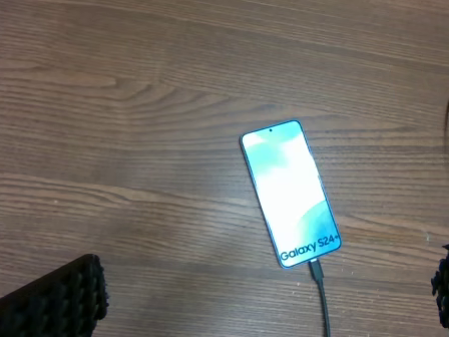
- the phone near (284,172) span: 15.6 cm
